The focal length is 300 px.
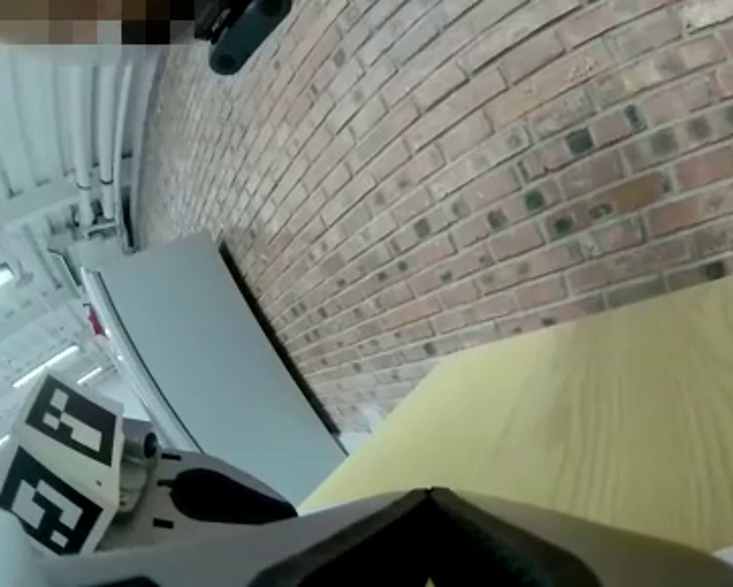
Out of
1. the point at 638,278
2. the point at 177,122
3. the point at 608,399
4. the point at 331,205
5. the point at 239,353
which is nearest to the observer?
the point at 608,399

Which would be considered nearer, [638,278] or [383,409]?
[638,278]

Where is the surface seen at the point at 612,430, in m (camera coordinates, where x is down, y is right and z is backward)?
(0.097, 0.177, -0.162)

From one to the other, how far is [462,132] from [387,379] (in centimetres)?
78.9

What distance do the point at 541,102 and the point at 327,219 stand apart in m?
0.646

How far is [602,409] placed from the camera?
18.8cm

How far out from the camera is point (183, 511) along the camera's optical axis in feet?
0.557

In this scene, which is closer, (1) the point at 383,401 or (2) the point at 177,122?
(1) the point at 383,401

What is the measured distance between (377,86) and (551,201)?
469mm

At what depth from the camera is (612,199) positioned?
422mm

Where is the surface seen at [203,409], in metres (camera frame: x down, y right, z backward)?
(0.441, -0.666, -1.131)

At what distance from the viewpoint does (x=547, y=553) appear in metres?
0.046

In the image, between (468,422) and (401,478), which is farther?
(468,422)

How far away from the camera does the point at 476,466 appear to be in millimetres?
219

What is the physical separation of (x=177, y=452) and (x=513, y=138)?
662mm

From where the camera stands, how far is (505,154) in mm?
531

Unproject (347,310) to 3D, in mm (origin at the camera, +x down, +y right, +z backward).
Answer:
(57, -65, -1033)

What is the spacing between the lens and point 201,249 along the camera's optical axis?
134.3cm

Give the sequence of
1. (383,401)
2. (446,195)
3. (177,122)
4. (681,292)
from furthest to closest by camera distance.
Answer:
(177,122), (383,401), (446,195), (681,292)

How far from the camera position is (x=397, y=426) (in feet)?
1.263

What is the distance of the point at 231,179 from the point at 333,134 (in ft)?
2.014

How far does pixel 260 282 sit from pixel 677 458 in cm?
143.1

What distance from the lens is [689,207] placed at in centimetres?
33.1
